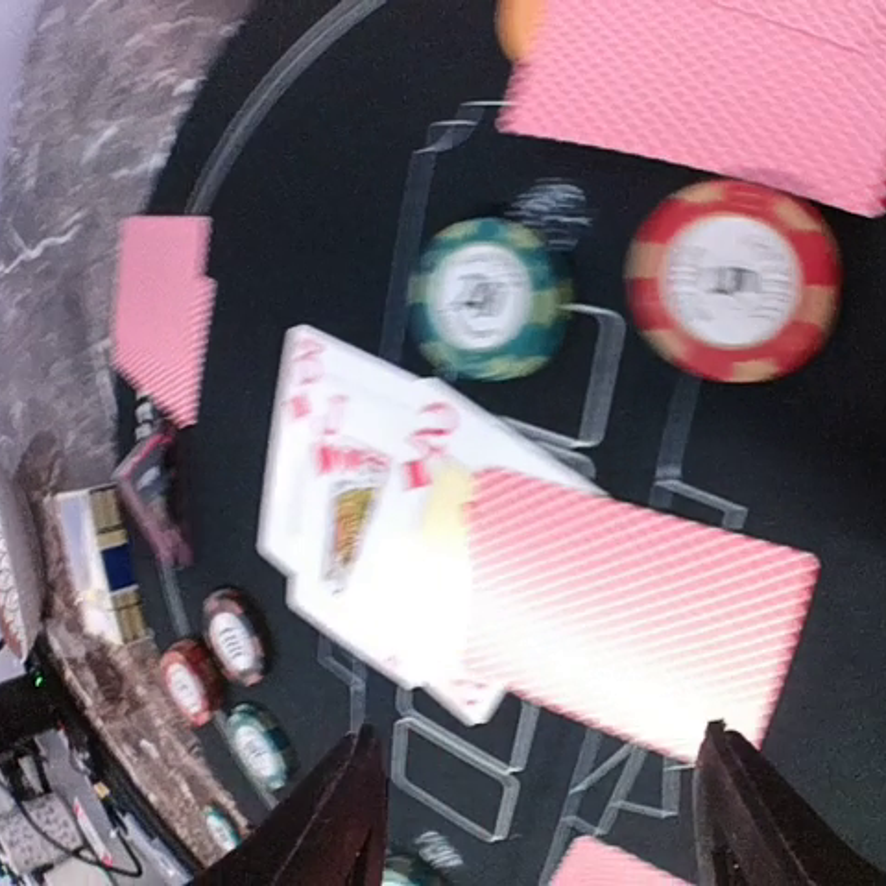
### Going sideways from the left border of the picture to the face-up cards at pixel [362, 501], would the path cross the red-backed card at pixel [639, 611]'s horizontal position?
No.

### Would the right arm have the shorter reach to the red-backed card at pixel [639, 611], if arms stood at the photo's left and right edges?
Yes.

